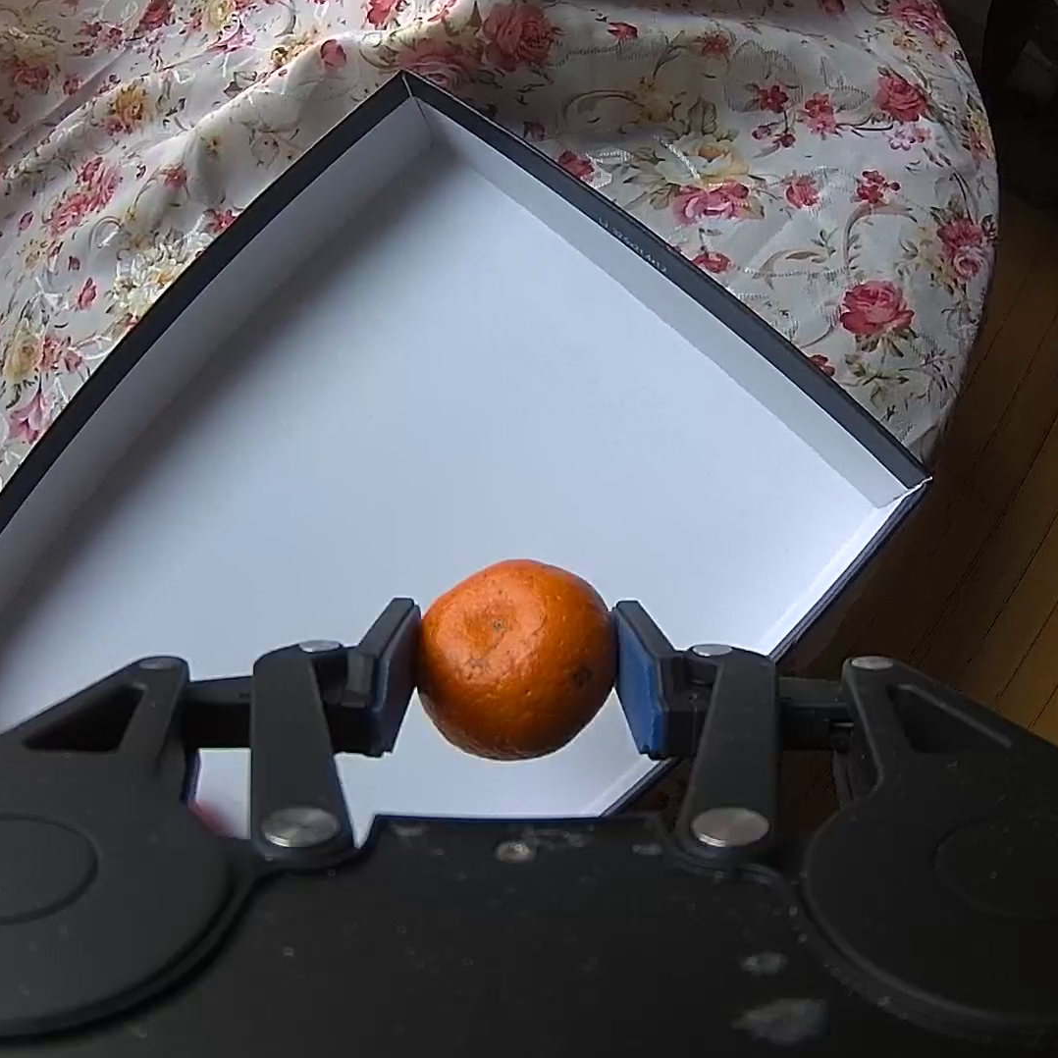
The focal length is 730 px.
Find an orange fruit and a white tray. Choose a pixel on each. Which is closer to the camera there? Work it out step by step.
Orange fruit: pixel (513, 664), depth ≈ 11.4 cm
White tray: pixel (432, 364), depth ≈ 24.0 cm
Compare the depths: 11.4 < 24.0
Closer: orange fruit
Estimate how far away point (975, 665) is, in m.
0.521
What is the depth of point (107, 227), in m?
0.284
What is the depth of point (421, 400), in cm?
23.8
